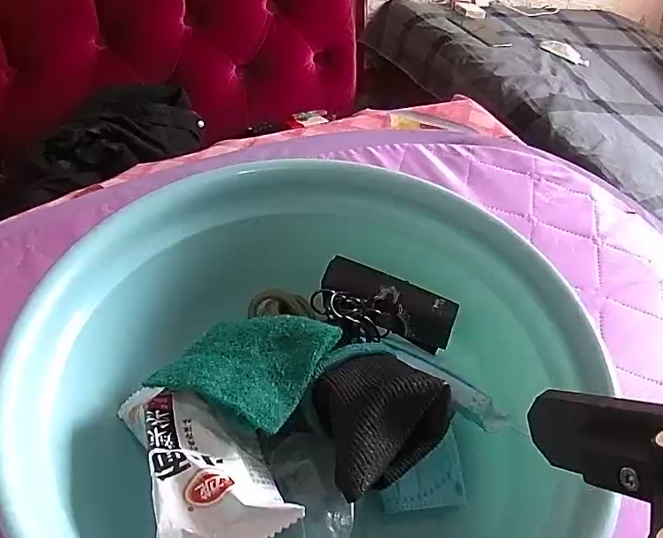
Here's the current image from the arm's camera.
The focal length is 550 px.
As far as I can tell, point [268, 409] is 20.7 cm from the camera.
In this photo, of point [403, 27] and point [347, 204], the one closer to the camera is point [347, 204].
Between point [403, 27] and point [232, 297], the distance is 117.7 cm.
Of point [492, 151] and point [232, 297], nearest the camera position is point [232, 297].
The range from the camera to point [66, 115] is 89.7 cm.
From point [390, 462] to point [492, 151] it is 35.7 cm.
